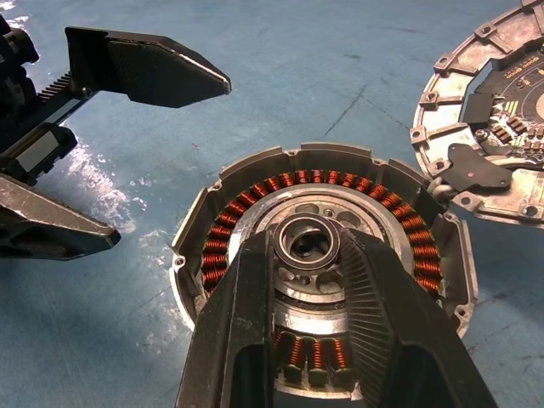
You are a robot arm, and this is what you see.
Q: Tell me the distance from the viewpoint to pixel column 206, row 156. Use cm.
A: 19.5 cm
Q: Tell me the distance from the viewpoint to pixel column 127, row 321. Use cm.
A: 13.5 cm
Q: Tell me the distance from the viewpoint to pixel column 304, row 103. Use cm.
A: 22.2 cm
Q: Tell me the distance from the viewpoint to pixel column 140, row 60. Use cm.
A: 13.1 cm
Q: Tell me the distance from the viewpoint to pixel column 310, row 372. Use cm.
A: 8.4 cm
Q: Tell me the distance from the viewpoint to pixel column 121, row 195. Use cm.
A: 18.2 cm
